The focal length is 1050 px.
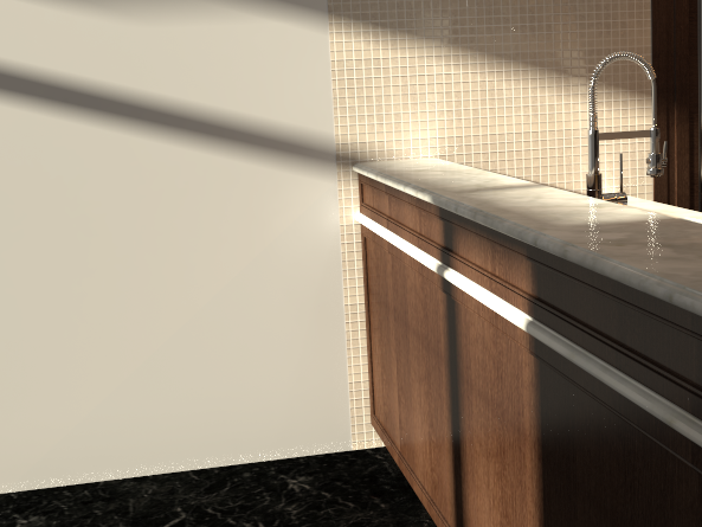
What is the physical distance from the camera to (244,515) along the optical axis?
3.47 m

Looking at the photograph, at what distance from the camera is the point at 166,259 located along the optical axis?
3.76 meters

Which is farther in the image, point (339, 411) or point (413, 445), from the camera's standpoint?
point (339, 411)

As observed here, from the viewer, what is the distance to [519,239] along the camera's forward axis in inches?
82.4

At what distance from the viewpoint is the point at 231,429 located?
391 cm

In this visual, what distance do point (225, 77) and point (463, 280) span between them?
153 centimetres

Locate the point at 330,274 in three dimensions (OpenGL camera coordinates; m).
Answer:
(-0.07, -0.04, -3.88)

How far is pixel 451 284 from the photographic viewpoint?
2.68 m

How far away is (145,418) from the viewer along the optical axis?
3.84 meters

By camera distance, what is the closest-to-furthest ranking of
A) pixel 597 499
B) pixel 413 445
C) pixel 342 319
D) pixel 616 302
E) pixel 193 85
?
pixel 616 302 < pixel 597 499 < pixel 413 445 < pixel 193 85 < pixel 342 319

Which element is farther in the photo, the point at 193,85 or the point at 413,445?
the point at 193,85

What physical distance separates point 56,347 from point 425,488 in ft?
4.69

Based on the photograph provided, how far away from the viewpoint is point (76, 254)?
3.70m

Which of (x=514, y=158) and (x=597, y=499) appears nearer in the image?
(x=597, y=499)

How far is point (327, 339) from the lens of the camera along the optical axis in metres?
3.92

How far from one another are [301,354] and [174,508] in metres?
0.72

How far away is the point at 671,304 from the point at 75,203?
8.57 feet

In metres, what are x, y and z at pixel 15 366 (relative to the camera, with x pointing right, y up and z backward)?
(-1.18, -0.36, -3.73)

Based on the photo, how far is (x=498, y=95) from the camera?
12.7 ft

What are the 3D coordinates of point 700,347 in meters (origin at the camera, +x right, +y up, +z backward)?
(0.49, -0.12, -1.45)

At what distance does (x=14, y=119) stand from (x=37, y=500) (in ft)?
4.35

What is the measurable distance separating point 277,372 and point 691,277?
100 inches

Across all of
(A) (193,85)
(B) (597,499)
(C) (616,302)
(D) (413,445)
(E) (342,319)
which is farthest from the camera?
(E) (342,319)
